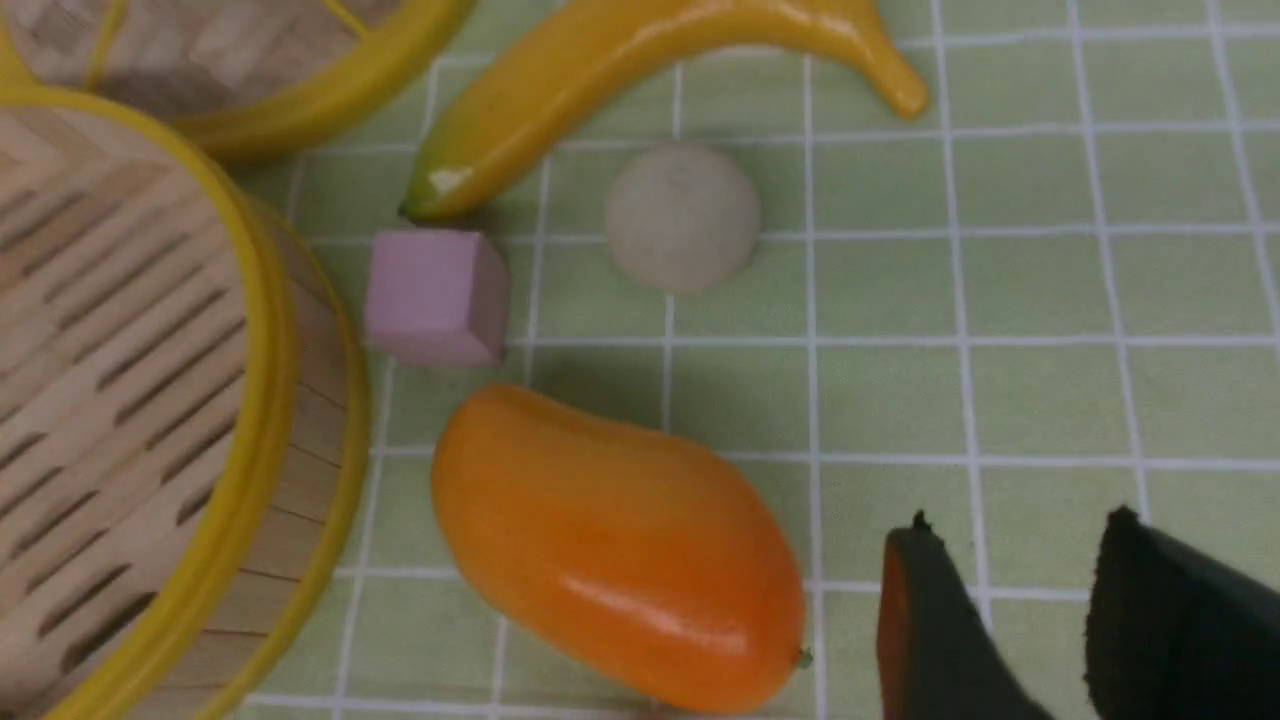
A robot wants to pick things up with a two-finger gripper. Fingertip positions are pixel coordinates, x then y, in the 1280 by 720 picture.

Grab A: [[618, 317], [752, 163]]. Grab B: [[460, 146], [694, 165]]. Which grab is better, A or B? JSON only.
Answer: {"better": "A", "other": "finger_hits_object"}

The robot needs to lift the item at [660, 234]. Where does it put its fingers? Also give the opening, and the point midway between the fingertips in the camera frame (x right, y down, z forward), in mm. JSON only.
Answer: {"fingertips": [[581, 259], [790, 216]], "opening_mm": 73, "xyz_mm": [9, -48, 311]}

